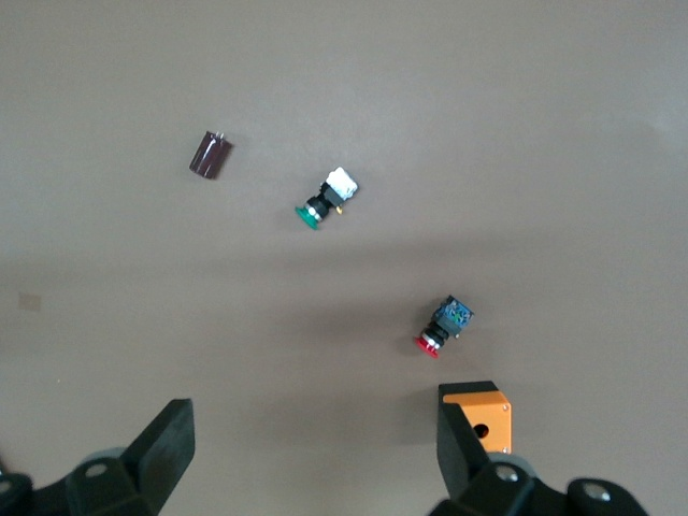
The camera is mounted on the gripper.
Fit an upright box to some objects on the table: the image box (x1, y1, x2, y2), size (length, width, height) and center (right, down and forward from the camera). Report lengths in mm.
1. dark brown cylindrical capacitor: [189, 132, 233, 180]; [52, 31, 24]; [-161, -125, 508] mm

